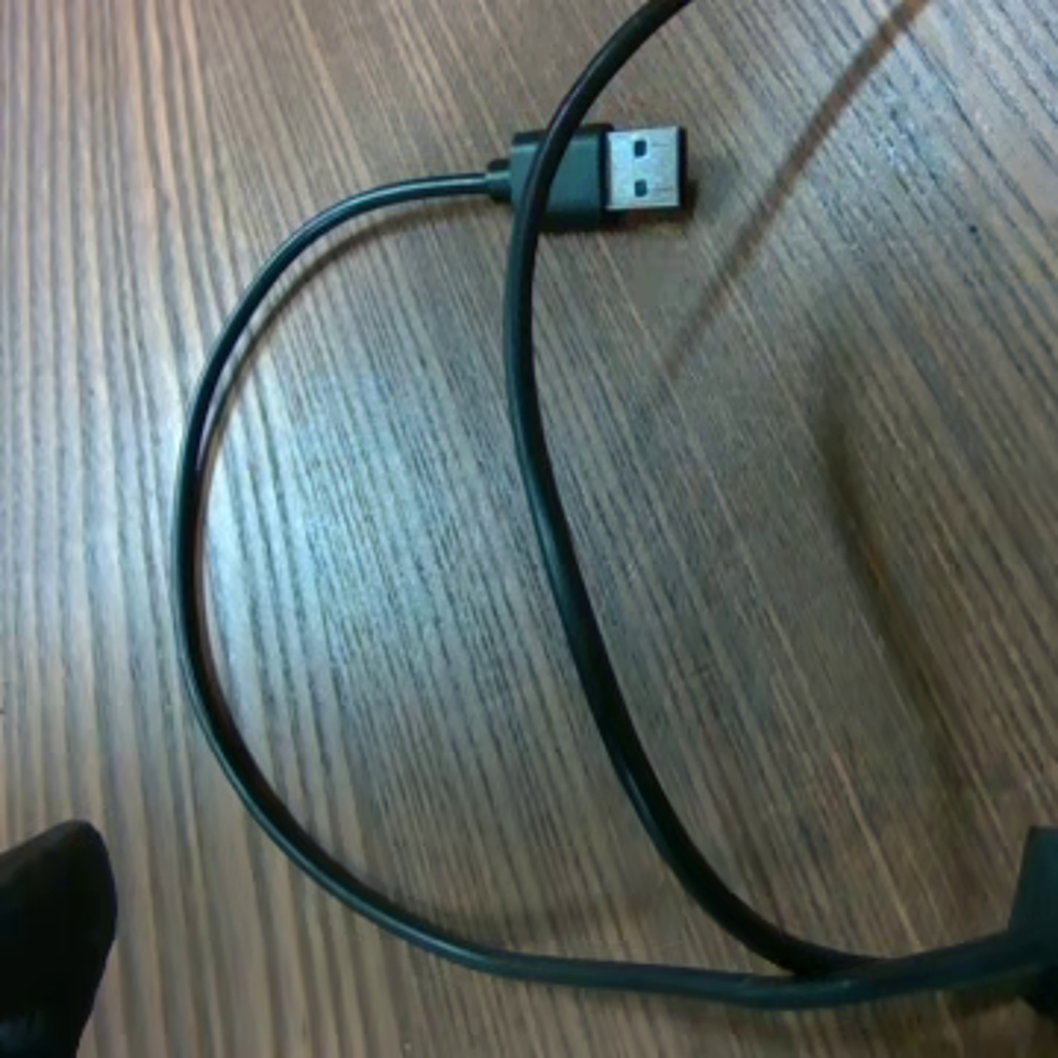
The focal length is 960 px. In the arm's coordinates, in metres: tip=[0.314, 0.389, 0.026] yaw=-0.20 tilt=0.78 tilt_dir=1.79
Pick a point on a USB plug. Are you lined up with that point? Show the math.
USB plug: pixel (624, 166)
Spot straight below the gripper: (671, 857)
Offset right in the image ≈ -0.006 m
Offset up in the image ≈ 0.105 m
Image right, in the arm's axes = (cos(yaw), sin(yaw)) = (cos(-0.20), sin(-0.20)) = (0.980, -0.199)
Image up, in the arm's axes = (-sin(yaw), cos(yaw)) = (0.199, 0.980)
Move = offset right × image right + offset up × image up = -0.006 × (0.980, -0.199) + 0.105 × (0.199, 0.980) = (0.015, 0.104) m
Target = tip + move = (0.314, 0.389) + (0.015, 0.104) = (0.329, 0.493) m
Distance to move = √(0.015² + 0.104²) = 0.105 m
Lined up (within 0.02 m)? 0.105 ≥ 0.02, so no
